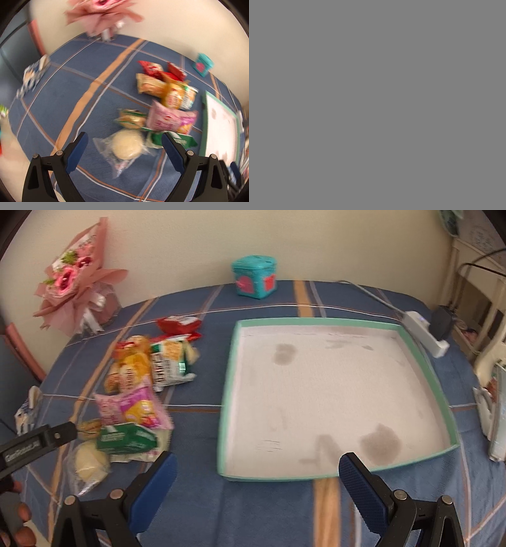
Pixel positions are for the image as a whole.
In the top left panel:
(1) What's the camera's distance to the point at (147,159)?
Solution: 0.169 m
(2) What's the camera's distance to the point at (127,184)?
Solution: 0.141 m
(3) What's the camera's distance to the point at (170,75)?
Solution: 0.259 m
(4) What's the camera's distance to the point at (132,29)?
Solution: 0.391 m
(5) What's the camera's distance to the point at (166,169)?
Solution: 0.157 m
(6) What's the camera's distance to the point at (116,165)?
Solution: 0.135 m
